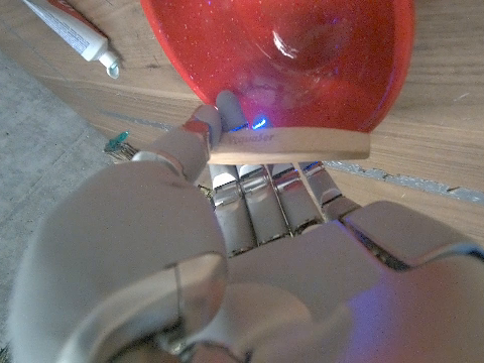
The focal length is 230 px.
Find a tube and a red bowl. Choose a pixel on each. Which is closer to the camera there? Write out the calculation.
Tube: pixel (79, 33), depth: about 26.9 cm
Red bowl: pixel (308, 56), depth: about 17.4 cm
Compare the depths: 17.4 < 26.9
Closer: red bowl
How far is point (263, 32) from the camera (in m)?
0.175
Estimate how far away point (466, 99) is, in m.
0.150
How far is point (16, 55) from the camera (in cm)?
54.6
